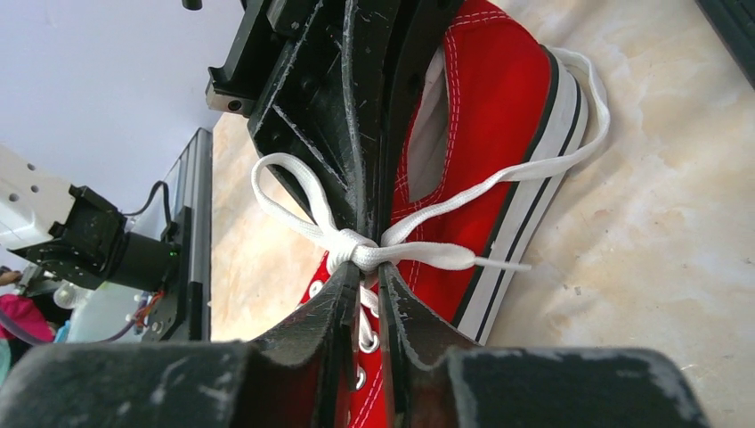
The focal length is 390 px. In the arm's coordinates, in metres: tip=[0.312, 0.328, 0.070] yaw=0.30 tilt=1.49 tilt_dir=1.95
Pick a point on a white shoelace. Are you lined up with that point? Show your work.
White shoelace: pixel (350, 247)
Going straight down, the gripper lands at: (367, 269)
Offset right in the image ≈ 0.005 m (as if seen from straight overhead; perspective puts the point's pixel left of the landing spot)
Offset up in the image ≈ 0.003 m
Image right, in the arm's axes = (cos(yaw), sin(yaw)) = (cos(0.30), sin(0.30)) = (0.955, 0.296)
Image up, in the arm's axes = (-sin(yaw), cos(yaw)) = (-0.296, 0.955)
Move = offset right × image right + offset up × image up = 0.005 × (0.955, 0.296) + 0.003 × (-0.296, 0.955) = (0.004, 0.004) m
Target = tip + move = (0.312, 0.328) + (0.004, 0.004) = (0.316, 0.332) m
Distance to move = √(0.004² + 0.004²) = 0.006 m
Lined up (within 0.02 m)? 0.006 < 0.02, so yes
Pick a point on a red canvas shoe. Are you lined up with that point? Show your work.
Red canvas shoe: pixel (499, 124)
Going straight down, the gripper lands at: (367, 269)
Offset right in the image ≈ 0.058 m
Offset up in the image ≈ 0.051 m
Image right, in the arm's axes = (cos(yaw), sin(yaw)) = (cos(0.30), sin(0.30)) = (0.955, 0.296)
Image up, in the arm's axes = (-sin(yaw), cos(yaw)) = (-0.296, 0.955)
Move = offset right × image right + offset up × image up = 0.058 × (0.955, 0.296) + 0.051 × (-0.296, 0.955) = (0.040, 0.066) m
Target = tip + move = (0.312, 0.328) + (0.040, 0.066) = (0.352, 0.394) m
Distance to move = √(0.040² + 0.066²) = 0.077 m
Lined up (within 0.02 m)? 0.077 ≥ 0.02, so no
